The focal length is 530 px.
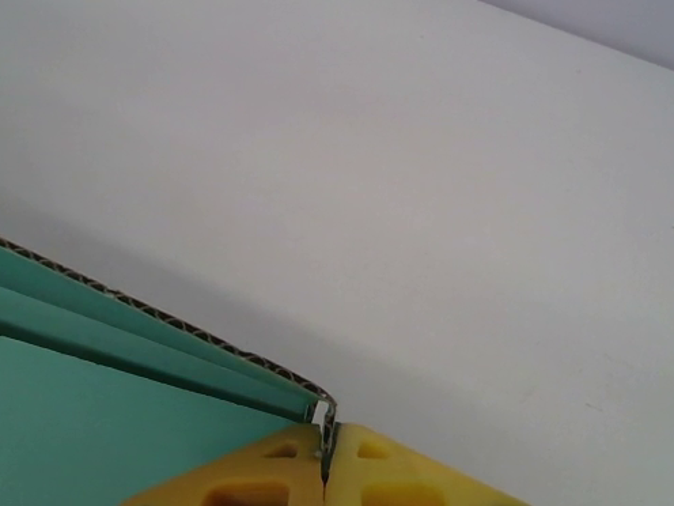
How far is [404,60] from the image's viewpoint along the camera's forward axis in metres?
0.41

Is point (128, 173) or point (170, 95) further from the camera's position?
point (170, 95)

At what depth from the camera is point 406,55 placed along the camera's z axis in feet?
1.37

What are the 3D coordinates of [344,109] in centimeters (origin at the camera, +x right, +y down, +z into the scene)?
(0.5, -9.5, 35.5)

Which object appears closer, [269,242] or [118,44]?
[269,242]

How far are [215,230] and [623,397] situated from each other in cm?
21.4

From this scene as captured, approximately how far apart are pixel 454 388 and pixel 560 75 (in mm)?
325

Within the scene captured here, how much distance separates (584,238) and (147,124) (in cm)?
26.9

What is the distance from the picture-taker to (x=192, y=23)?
384 millimetres

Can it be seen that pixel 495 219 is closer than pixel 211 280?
No

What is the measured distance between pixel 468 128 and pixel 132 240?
236 millimetres

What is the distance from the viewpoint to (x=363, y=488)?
0.07 meters

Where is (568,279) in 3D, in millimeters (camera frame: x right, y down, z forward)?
(129, 15, 297)

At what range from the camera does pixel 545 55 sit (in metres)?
0.47

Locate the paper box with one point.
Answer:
[37, 408]

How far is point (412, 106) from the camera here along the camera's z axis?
37.3 cm

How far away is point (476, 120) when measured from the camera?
0.38m

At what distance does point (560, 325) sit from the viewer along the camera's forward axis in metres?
0.27
